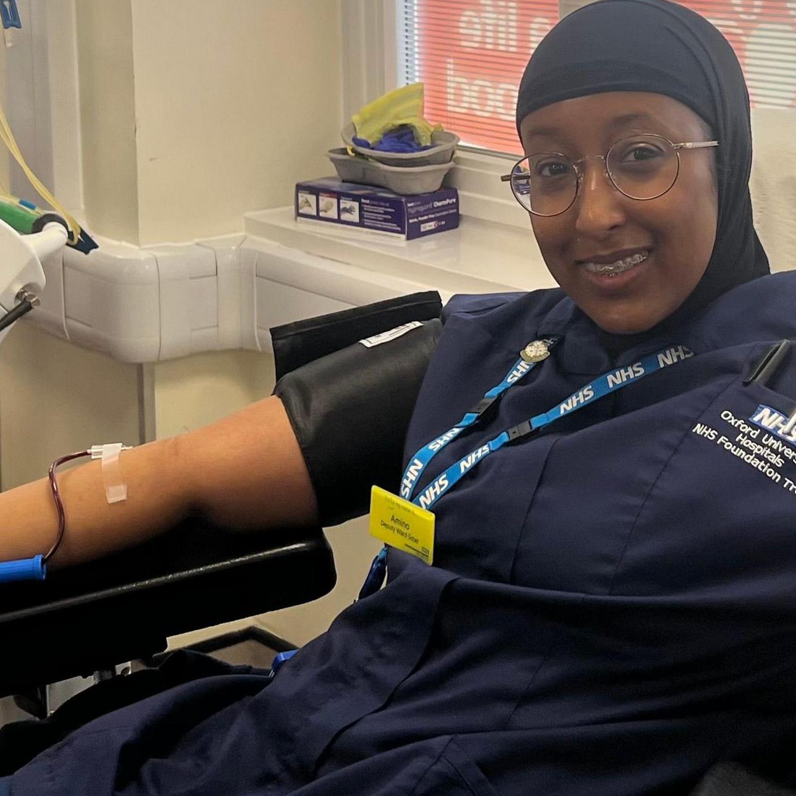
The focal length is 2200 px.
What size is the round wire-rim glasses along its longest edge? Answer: 0.13 m
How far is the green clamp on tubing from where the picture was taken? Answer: 1.93 m
